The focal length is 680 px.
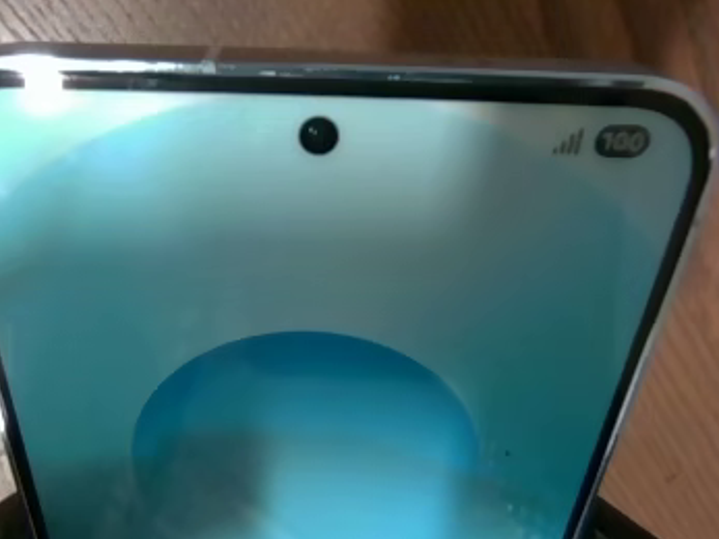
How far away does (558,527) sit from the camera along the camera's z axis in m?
0.086

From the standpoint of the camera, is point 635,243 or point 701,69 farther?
point 701,69

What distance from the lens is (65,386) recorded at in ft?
0.238

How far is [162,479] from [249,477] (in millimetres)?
11

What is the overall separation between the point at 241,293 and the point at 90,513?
0.038 m

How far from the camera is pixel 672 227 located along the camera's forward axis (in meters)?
0.066

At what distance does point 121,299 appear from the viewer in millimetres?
68

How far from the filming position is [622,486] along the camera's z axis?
0.267 metres

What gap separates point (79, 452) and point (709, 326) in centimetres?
22.4

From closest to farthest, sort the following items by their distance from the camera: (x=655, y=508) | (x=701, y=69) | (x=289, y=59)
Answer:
(x=289, y=59) → (x=701, y=69) → (x=655, y=508)

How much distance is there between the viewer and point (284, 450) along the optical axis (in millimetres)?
78

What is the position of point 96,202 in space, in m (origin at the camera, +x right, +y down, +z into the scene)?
(-0.025, -0.007, 0.063)

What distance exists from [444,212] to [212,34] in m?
0.139

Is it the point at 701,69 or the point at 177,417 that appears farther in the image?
the point at 701,69

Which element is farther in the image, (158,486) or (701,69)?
(701,69)

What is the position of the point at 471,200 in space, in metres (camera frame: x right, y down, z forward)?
(0.010, -0.006, 0.064)

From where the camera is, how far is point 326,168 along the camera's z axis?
0.063 m

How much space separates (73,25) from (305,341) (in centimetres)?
14.6

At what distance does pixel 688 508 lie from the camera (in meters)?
0.276

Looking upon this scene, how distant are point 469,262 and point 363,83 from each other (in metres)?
0.020

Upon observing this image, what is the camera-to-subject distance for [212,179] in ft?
0.205

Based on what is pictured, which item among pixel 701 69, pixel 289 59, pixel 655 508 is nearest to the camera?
pixel 289 59

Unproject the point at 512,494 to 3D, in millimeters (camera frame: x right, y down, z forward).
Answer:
(18, 27, 83)
